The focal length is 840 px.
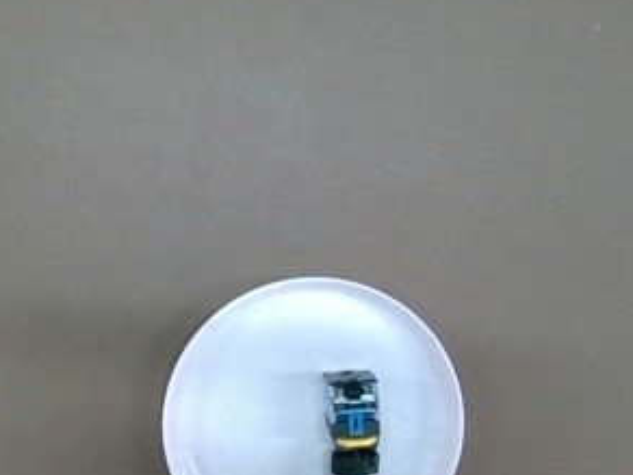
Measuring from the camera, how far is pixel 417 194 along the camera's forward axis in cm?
53.0

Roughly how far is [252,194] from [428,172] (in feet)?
0.355

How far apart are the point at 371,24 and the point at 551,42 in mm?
109

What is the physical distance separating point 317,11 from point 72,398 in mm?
281

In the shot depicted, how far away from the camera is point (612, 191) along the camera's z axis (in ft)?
1.781

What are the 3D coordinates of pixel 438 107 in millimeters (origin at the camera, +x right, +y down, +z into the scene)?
(72, -77, 530)

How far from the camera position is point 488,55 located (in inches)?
20.93

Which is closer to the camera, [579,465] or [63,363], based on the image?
[63,363]

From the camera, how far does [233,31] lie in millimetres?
515

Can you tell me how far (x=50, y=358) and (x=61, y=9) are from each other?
0.698ft

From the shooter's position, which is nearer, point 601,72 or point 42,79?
point 42,79

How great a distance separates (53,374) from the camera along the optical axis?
51.0cm

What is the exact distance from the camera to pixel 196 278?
0.517 metres

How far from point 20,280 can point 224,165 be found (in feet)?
0.476

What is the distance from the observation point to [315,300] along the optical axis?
0.518 meters

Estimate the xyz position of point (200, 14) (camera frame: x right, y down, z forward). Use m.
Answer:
(-0.071, -0.133, 0.512)

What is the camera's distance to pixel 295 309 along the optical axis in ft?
1.701

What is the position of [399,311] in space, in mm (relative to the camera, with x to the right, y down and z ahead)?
(49, 46, 517)

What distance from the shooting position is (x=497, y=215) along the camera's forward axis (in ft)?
1.758

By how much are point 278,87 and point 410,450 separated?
240mm
